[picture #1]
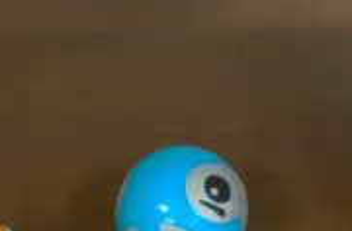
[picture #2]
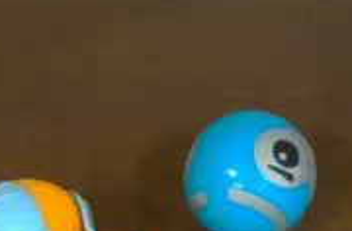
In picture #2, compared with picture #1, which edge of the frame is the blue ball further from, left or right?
left
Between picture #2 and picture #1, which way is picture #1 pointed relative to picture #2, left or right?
right
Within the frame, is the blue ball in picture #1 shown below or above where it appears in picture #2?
below
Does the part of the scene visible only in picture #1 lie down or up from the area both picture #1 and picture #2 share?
up
